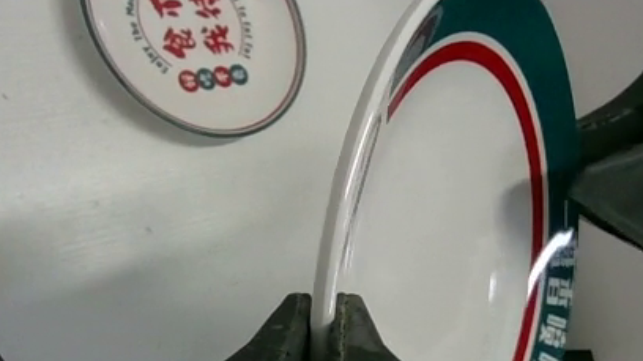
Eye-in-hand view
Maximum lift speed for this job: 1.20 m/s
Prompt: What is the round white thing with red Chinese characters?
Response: It is a plate with printed lettering.

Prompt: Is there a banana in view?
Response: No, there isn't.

Prompt: what's the side-to-side gap from the fingers to the plate at pixel (465, 200)
Response: Right 5.3 centimeters.

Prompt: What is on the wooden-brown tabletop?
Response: The surface is white, not brown; plates are there.

Prompt: What's the distance to the plate at pixel (465, 200) from the camera position?
Response: ~23.6 centimeters.

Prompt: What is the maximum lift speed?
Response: 1.20 m/s

